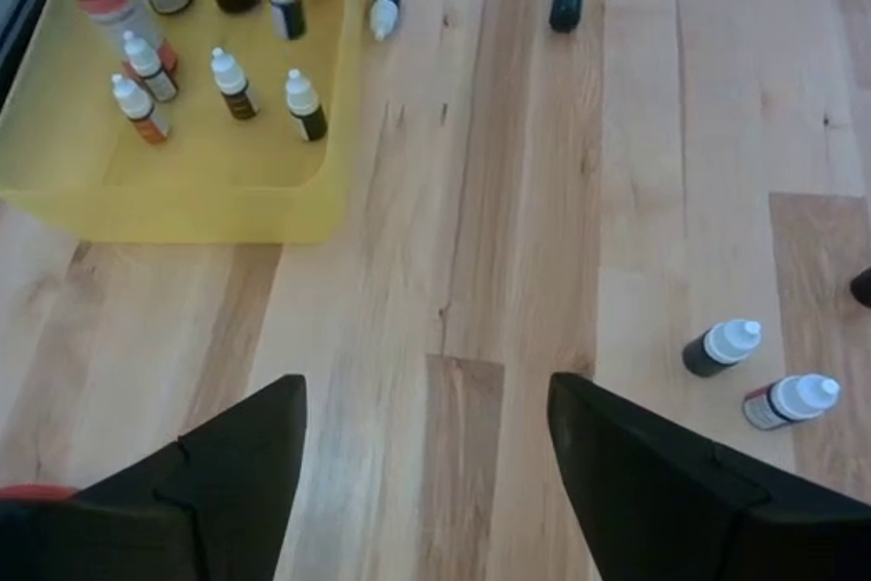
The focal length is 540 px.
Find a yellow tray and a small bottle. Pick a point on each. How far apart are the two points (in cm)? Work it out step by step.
Yellow tray: at (250, 200), depth ≈ 26.8 cm
Small bottle: at (793, 401), depth ≈ 21.9 cm
Offset across the image ≈ 25.0 cm
Depth offset = 26.8 - 21.9 = 4.9 cm
Straight-line distance = √(offset across the image² + depth offset²) = √(25.0² + 4.9²) = 25.5 cm
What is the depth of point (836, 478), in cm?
23.6
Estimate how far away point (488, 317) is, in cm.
28.3
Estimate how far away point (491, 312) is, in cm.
28.4
